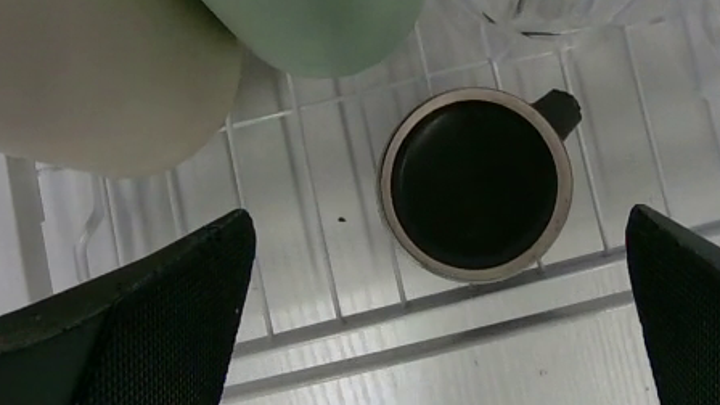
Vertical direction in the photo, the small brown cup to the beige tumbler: up.
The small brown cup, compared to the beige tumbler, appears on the right side in the image.
